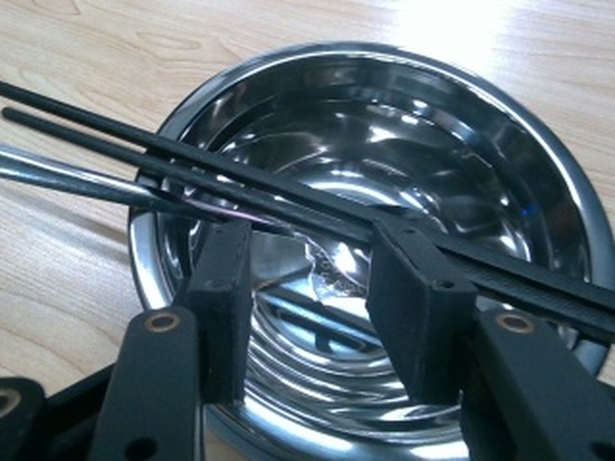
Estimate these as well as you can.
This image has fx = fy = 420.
Q1. what's the real distance the spot at (341, 81) to the spot at (6, 33)
(in m) Just the number.
A1. 0.189

Q2. Seen from the camera, which is farther off, the spot at (260, 419) or the spot at (369, 196)?
A2. spot at (369, 196)

Q3. Find the distance between the spot at (97, 202) and the camera. (in m) Just the number.
A3. 0.168

Q4. The spot at (6, 33) is how far from the camera? (in m) Just the number.
A4. 0.210

Q5. Where along the depth axis is the spot at (393, 392), counting from the camera? (in m) Just the number.
A5. 0.117

Q6. depth of the spot at (341, 81)
(in m) Just the number.
A6. 0.156

Q7. Camera-to-spot at (227, 131) range? (in m) Just the number.
A7. 0.140

